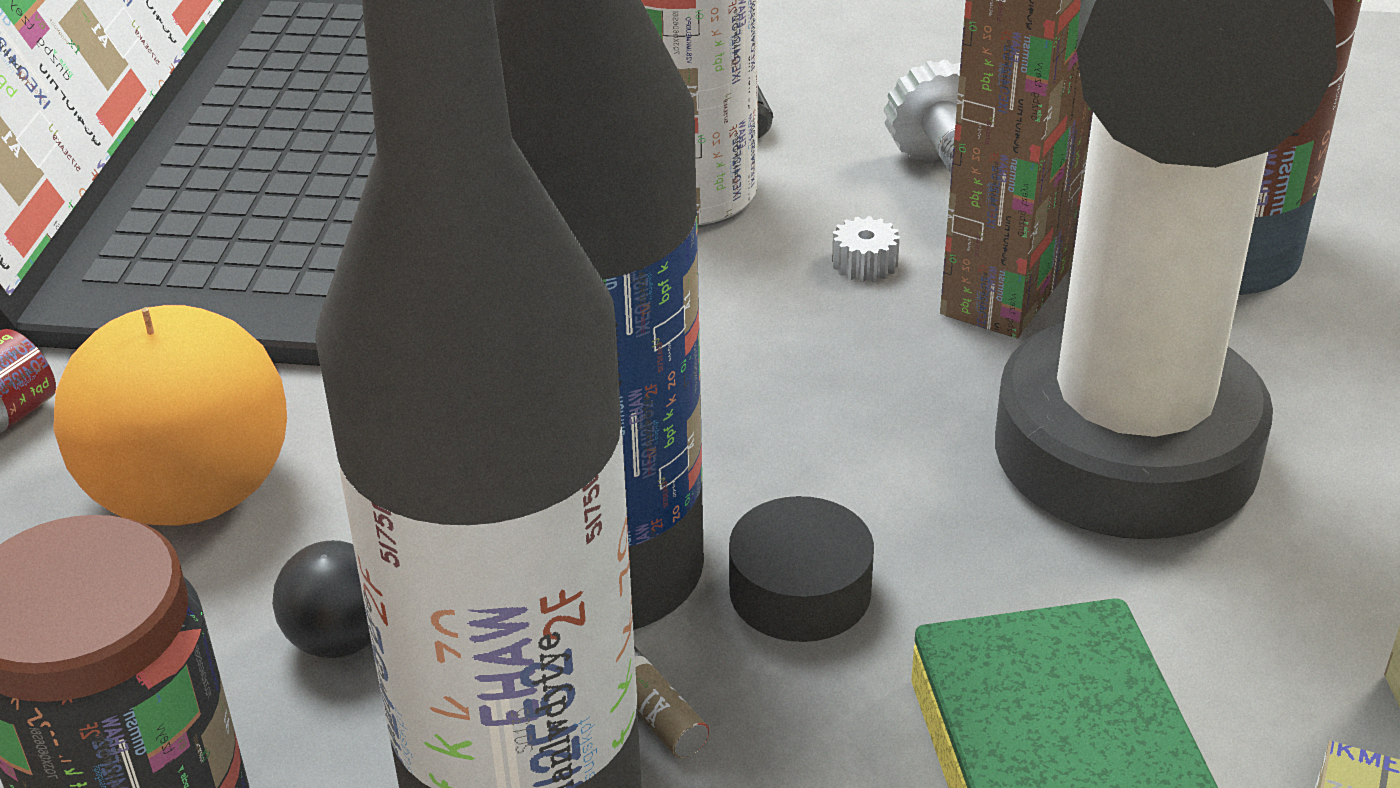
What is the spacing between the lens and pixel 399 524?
46.2 cm

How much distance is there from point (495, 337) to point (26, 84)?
468mm

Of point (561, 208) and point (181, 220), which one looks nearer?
point (561, 208)

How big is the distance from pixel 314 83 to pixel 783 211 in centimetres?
25.4

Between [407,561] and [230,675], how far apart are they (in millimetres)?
180

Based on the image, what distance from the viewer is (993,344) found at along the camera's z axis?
758 mm

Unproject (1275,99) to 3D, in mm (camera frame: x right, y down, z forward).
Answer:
(175, -89, 552)

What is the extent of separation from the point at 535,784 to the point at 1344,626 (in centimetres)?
29.3

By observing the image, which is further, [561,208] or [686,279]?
[686,279]

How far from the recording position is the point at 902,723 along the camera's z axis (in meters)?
0.599

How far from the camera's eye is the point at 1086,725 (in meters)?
0.562

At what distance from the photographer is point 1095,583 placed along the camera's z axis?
64.8cm

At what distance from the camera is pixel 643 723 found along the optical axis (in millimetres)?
600

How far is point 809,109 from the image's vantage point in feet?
2.989

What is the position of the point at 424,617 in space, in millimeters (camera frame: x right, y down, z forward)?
(-73, 59, 481)

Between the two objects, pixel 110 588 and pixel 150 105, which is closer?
pixel 110 588

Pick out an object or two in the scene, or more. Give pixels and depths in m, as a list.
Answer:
- gear [865,249]: 0.787 m
- cap [800,568]: 0.624 m

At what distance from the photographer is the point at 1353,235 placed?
816 mm
